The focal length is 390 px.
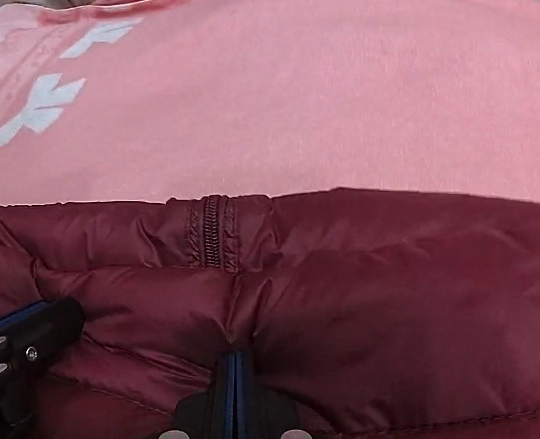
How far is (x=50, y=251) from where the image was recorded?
0.148m

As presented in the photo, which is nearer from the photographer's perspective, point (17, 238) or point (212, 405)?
point (212, 405)

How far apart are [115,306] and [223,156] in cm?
13.0

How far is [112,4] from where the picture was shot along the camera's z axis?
1.517 ft

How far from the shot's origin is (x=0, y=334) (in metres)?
0.097

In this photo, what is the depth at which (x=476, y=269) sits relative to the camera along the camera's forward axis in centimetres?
10.5

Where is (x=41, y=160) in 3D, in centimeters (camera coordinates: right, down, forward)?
(-18.8, -5.5, 28.1)

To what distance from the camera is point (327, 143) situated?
224 mm

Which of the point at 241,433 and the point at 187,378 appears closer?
the point at 241,433

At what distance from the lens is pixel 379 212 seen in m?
0.132

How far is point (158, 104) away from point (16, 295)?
0.197m

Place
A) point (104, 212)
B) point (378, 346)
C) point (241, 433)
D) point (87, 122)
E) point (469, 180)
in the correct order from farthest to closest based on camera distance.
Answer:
1. point (87, 122)
2. point (469, 180)
3. point (104, 212)
4. point (378, 346)
5. point (241, 433)

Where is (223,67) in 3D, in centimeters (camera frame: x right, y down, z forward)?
(-3.6, -12.5, 30.1)

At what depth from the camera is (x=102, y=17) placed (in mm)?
454

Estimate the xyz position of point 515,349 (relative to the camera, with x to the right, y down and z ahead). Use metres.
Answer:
(0.068, 0.033, 0.087)

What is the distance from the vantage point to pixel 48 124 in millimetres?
317

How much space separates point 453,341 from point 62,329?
0.125 m

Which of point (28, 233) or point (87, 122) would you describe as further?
point (87, 122)

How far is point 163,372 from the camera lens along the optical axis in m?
0.115

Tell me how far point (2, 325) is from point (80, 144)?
211 millimetres

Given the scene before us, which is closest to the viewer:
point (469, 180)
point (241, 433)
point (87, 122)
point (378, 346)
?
point (241, 433)

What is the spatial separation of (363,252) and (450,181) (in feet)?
0.332

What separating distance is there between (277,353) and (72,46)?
473mm
